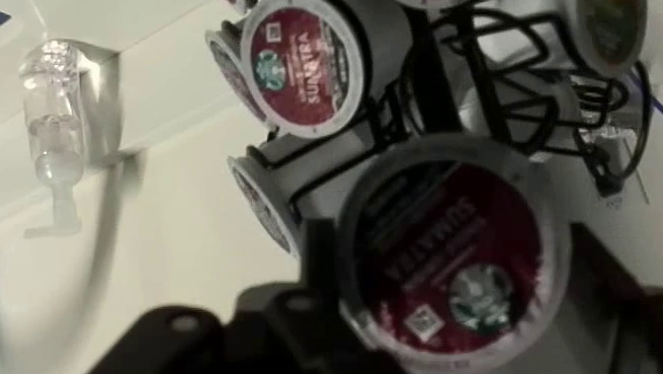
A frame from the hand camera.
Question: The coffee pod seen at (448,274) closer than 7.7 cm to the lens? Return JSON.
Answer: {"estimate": false}

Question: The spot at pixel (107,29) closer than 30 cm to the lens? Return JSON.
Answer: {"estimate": false}

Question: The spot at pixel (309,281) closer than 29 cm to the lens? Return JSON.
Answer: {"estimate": true}

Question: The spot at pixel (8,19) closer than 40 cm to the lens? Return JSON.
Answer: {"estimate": false}

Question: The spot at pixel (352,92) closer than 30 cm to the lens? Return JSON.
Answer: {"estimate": true}

